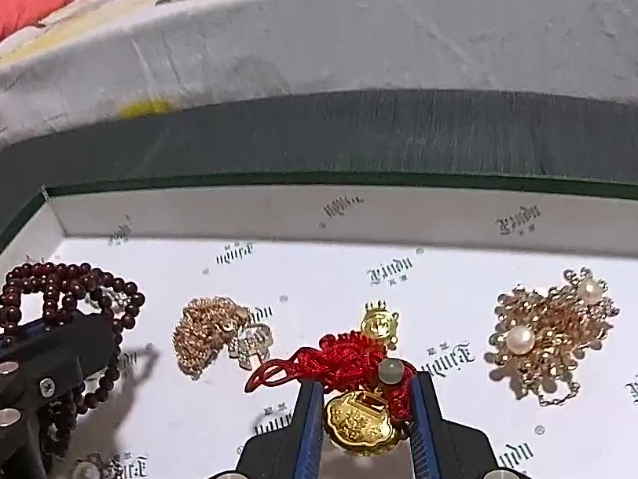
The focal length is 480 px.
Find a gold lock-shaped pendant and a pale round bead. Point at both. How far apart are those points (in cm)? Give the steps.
Gold lock-shaped pendant: at (357, 418), depth ≈ 12.3 cm
Pale round bead: at (518, 340), depth ≈ 14.7 cm
Gap in the image plane ≈ 5.3 cm
Depth gap = 14.7 - 12.3 = 2.4 cm
Straight-line distance = sqrt(gap in the image plane^2 + depth gap^2) = sqrt(5.3^2 + 2.4^2) = 5.8 cm
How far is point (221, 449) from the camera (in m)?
0.146
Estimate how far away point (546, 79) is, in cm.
33.7
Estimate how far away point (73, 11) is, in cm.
78.5
